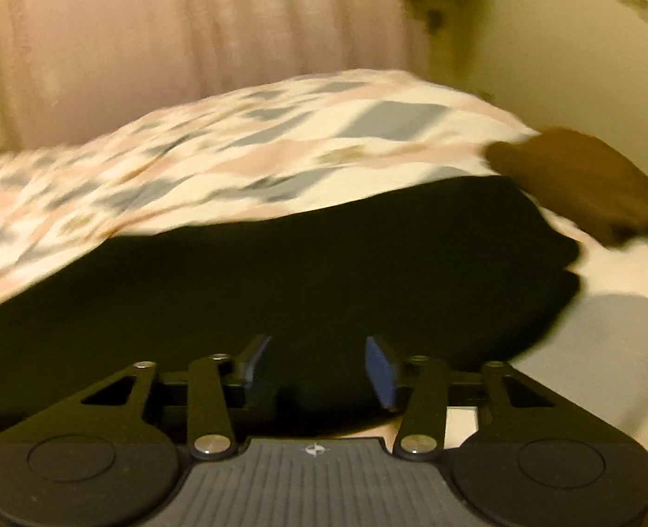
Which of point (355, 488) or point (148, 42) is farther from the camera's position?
point (148, 42)

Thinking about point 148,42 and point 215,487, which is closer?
point 215,487

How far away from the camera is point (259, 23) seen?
869 mm

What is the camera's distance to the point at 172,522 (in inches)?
1.43

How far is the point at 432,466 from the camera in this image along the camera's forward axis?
51mm

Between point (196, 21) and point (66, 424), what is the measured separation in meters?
1.128

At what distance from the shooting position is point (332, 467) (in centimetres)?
5.2

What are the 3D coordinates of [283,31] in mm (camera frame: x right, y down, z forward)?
(-124, -717, 900)

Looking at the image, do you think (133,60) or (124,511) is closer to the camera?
(124,511)

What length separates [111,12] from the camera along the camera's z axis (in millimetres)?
707

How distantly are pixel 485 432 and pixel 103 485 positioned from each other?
0.230 feet

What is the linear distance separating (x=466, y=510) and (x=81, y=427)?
7.2 cm

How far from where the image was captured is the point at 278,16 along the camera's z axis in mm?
872

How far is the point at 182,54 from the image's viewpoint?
849 mm

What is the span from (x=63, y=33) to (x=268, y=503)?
1272 millimetres

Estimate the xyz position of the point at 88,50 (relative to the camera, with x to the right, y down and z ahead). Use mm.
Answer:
(-725, -661, 737)

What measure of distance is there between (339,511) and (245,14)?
1156 millimetres

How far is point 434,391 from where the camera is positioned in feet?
0.253

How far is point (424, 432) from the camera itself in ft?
0.198

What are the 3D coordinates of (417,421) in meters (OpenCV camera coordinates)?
(0.019, 0.032, 0.065)

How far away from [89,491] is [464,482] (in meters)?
0.061
